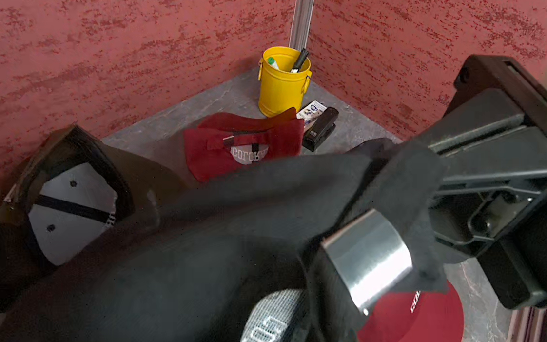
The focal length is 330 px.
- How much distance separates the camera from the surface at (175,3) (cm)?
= 57.3
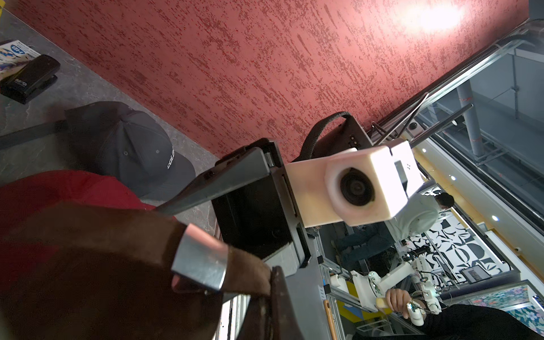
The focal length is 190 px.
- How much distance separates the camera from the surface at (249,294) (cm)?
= 7.4
